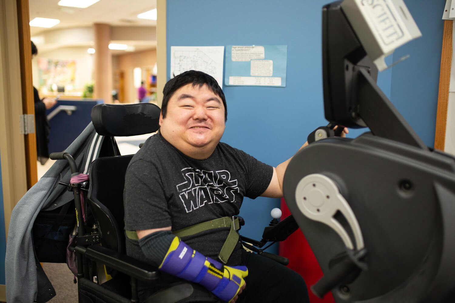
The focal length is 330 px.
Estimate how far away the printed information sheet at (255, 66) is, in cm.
184.2
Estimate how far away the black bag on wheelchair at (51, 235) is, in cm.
146.1
